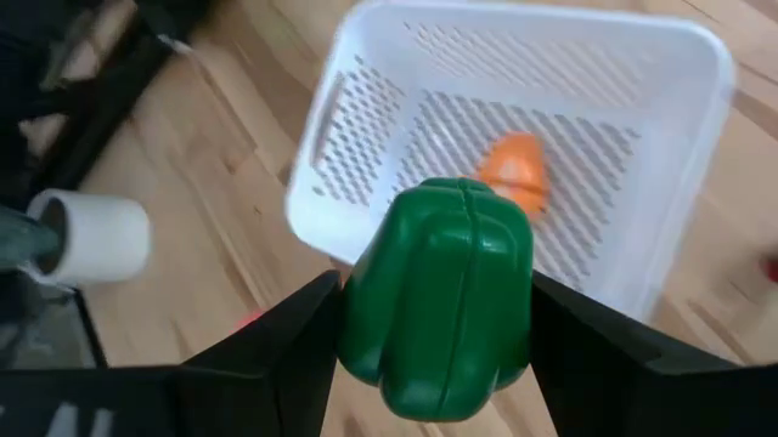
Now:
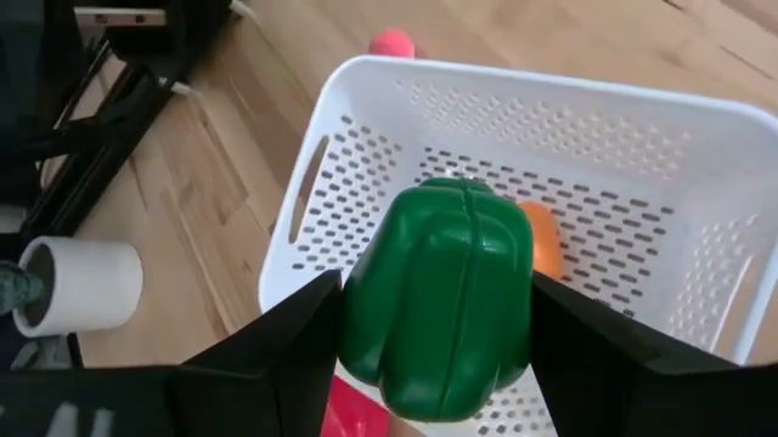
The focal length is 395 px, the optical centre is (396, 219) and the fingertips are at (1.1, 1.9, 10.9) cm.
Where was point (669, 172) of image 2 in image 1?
[634, 98]
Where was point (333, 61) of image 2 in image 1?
[334, 16]
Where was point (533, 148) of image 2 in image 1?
[519, 83]
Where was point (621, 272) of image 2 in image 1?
[597, 188]
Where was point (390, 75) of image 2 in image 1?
[399, 18]
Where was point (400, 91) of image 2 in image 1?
[407, 34]
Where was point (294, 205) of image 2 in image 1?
[314, 138]
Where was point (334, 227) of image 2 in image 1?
[348, 158]
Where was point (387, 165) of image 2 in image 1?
[391, 107]
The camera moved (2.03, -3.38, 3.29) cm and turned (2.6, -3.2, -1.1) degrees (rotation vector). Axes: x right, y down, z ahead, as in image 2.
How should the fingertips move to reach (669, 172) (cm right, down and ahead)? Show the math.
Match in image 1: (634, 98)
Lens distortion: small
With the camera's turn undone = (634, 98) rotated by (-2.6, 3.2, 1.1) degrees = (664, 118)
Parallax in y = 118 - 172 = -54 px
Pixels from centre = 118 - 219 = -101 px
Depth = (focal length * move down - pixels from centre * move ahead) / parallax = (395 * (-3.38) - (-101) * 3.29) / (-54) = (-1335.1 - (-332.29)) / (-54) = -1002.81 / (-54) = 18.6 cm
Right of the camera = (x - centre x) * depth / focal length = (669 - 396) * 18.6 / 395 = 12.9 cm
Down from the camera = (y - centre y) * depth / focal length = (172 - 219) * 18.6 / 395 = -2.2 cm
Offset = (right, down, depth) - fingertips = (12.9, -2.2, 18.6) - (1.1, 1.9, 10.9) = (11.8, -4.1, 7.7) cm
Would closing now pinch that exact spot? no
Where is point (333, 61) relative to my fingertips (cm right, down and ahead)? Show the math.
Match in image 1: (334, 16)
Lens distortion: small
With the camera's turn undone = (334, 16) rotated by (-2.6, 3.2, 1.1) degrees = (361, 39)
Parallax in x = 361 - 333 = 28 px
Pixels from centre = 361 - 396 = -35 px
Depth = (focal length * move right - pixels from centre * move ahead) / parallax = (395 * 2.03 - (-35) * 3.29) / 28 = (801.85 - (-115.15)) / 28 = 917 / 28 = 32.8 cm
Right of the camera = (x - centre x) * depth / focal length = (333 - 396) * 32.8 / 395 = -5.2 cm
Down from the camera = (y - centre y) * depth / focal length = (61 - 219) * 32.8 / 395 = -13.1 cm
Offset = (right, down, depth) - fingertips = (-5.2, -13.1, 32.8) - (1.1, 1.9, 10.9) = (-6.3, -15.0, 21.9) cm
Would closing now pinch that exact spot? no
